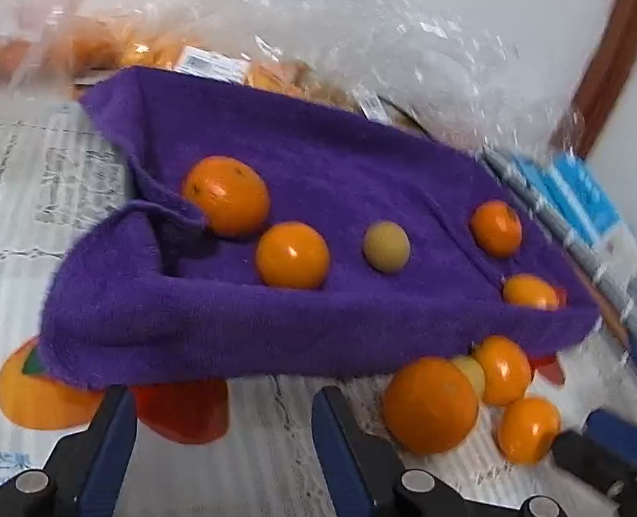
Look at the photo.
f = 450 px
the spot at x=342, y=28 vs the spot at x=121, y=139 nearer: the spot at x=121, y=139
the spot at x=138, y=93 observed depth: 23.5 centimetres
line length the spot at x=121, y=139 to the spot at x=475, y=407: 19.1 centimetres
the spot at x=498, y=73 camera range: 57.9 centimetres
